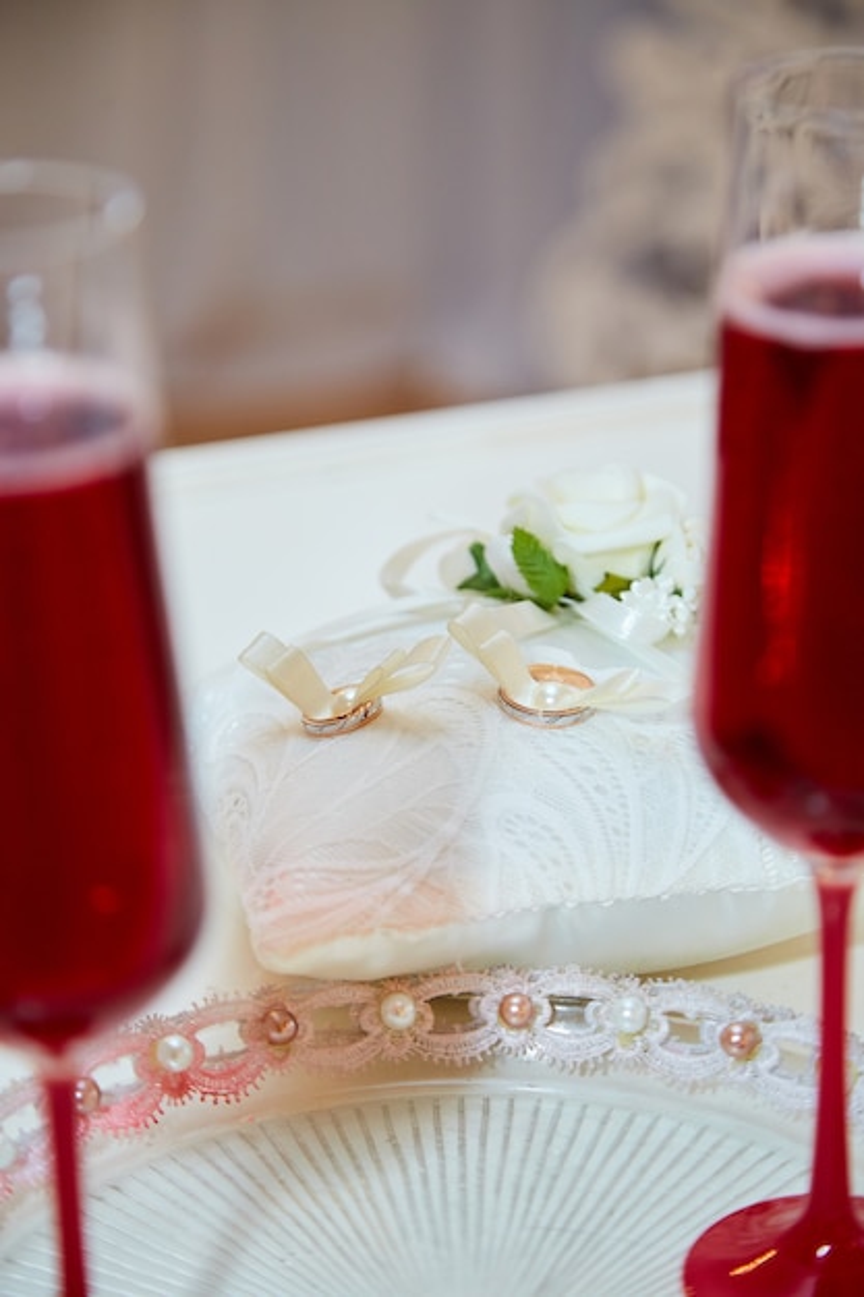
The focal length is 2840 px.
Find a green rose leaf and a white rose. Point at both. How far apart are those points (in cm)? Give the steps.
Green rose leaf: at (539, 568), depth ~ 66.5 cm
White rose: at (599, 521), depth ~ 67.4 cm
Offset across the image ~ 1.9 cm
Depth offset = 67.4 - 66.5 = 0.9 cm
Straight-line distance = sqrt(offset across the image**2 + depth offset**2) = sqrt(1.9**2 + 0.9**2) = 2.1 cm
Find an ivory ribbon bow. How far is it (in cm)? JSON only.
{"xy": [525, 684], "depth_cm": 63.2}
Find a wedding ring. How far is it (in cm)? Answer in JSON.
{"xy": [550, 699], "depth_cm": 63.1}
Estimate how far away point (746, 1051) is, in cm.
58.0
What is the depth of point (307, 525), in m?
0.795
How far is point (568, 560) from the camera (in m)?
0.669
